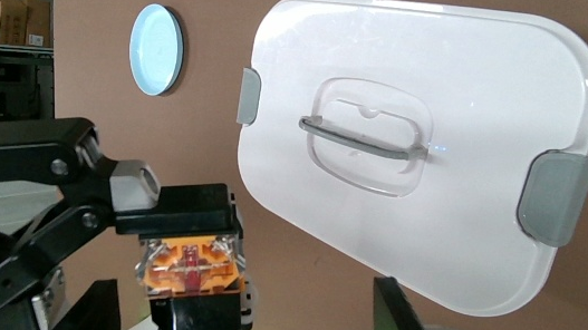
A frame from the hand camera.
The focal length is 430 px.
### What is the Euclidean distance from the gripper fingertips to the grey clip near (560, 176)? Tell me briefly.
The gap is 240 millimeters.

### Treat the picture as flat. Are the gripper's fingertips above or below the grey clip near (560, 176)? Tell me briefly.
In the picture, the gripper's fingertips are below the grey clip near (560, 176).

